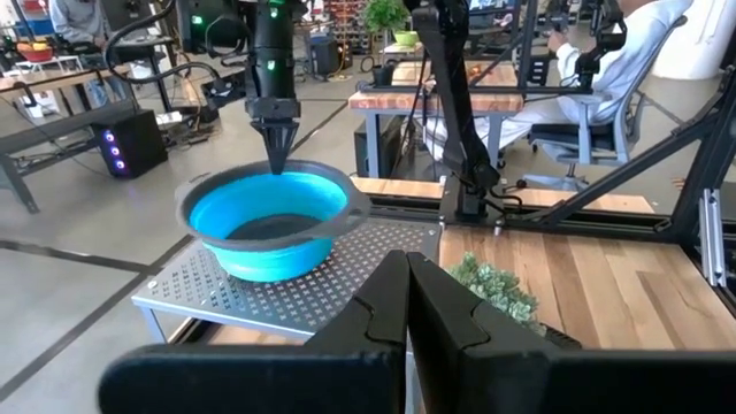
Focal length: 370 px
Operator: Tell me how much farther the gripper must advance to line up with the bowl at column 267, row 219.
1) 71.8 centimetres 2) 37.3 centimetres
Robot: 2
Operator: What left-right shift would put the TCP in line with the bowl at column 267, row 219?
1) left: 15.1 centimetres 2) right: 15.1 centimetres
Robot: 1
